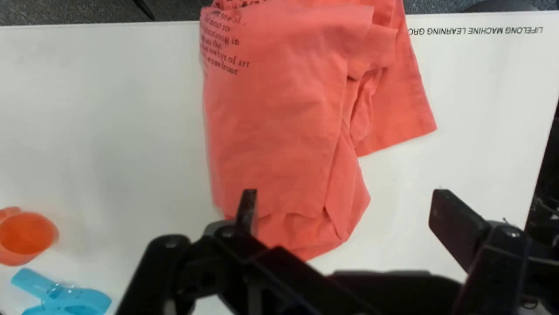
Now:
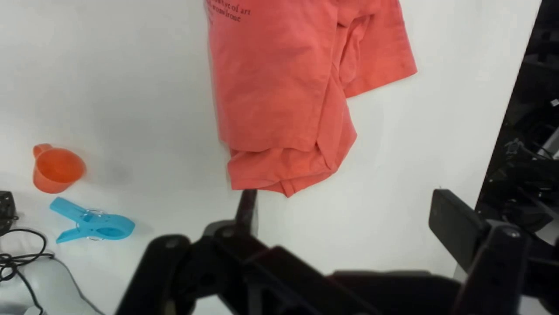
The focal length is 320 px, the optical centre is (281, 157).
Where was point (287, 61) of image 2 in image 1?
[291, 117]
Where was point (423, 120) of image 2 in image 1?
[445, 181]
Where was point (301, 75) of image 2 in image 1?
[307, 132]
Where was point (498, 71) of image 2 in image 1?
[527, 128]
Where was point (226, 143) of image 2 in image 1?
[220, 208]
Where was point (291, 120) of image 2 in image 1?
[296, 181]
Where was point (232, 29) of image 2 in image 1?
[229, 82]
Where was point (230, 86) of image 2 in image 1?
[226, 144]
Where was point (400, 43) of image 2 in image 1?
[417, 98]
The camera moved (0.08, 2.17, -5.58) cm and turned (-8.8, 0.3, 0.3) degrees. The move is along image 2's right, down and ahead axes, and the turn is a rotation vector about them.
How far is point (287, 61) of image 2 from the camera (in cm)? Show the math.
Match in image 1: (291, 117)
Lens distortion: small
Without the rotation = (291, 117) rotated by (8.8, -0.3, -0.3) degrees = (289, 66)
Shift in y = 66 − 61 = 5 px, too small to triangulate
Depth ≈ 39.6 cm
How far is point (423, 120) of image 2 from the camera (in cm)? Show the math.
Match in image 1: (445, 181)
Lens distortion: small
Without the rotation = (445, 181) rotated by (8.8, -0.3, -0.3) degrees = (443, 131)
Shift in x = 443 − 423 = 20 px
Pixels from centre = 443 − 281 = 162 px
Depth = (focal length × move right − pixels from centre × move ahead) / shift = (320 × 0.08 − 162 × (-5.58)) / 20 = (25.6 − (-903.96)) / 20 = 929.56 / 20 = 46.5 cm
